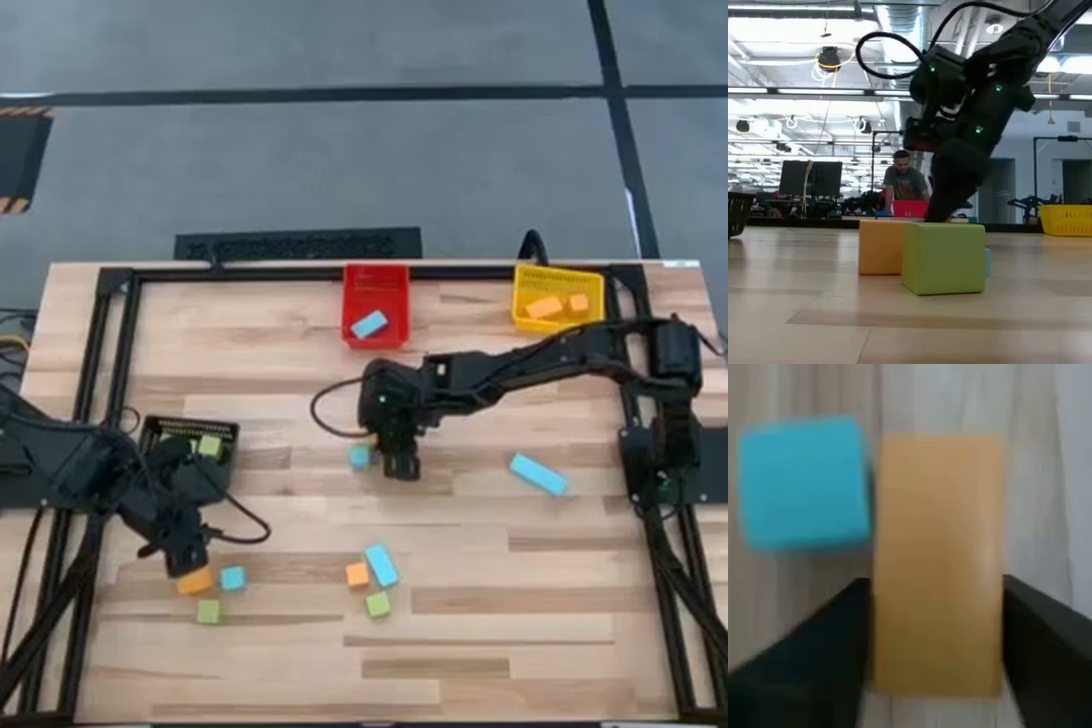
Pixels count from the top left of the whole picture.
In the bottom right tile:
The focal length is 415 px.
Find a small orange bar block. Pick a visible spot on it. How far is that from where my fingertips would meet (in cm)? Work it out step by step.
Where the fingertips would meet: at (933, 596), depth ≈ 10.9 cm
Small orange bar block: at (939, 559), depth ≈ 9.2 cm
Forward = object depth − fingertip depth = 9.2 − 10.9 = -1.7 cm
Right of the fingertips ≈ 0.0 cm
Down from the fingertips ≈ -1.1 cm
Distance = √(forward² + right² + down²) = √((-1.7)² + 0.0² + (-1.1)²) = 2.0 cm
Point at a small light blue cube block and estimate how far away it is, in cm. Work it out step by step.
Pixel: (805, 484)
Edges: (739, 487), (870, 480)
Size in the image = √((870 − 739)² + (487 − 480)²) = 131 px
True size ≈ 3.1 cm
Distance from the camera = focal length × true size ÷ size in the image = 415 × 3.1 ÷ 131 = 9.8 cm
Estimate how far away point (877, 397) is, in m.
0.130
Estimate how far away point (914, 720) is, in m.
0.118
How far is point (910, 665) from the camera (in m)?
0.090
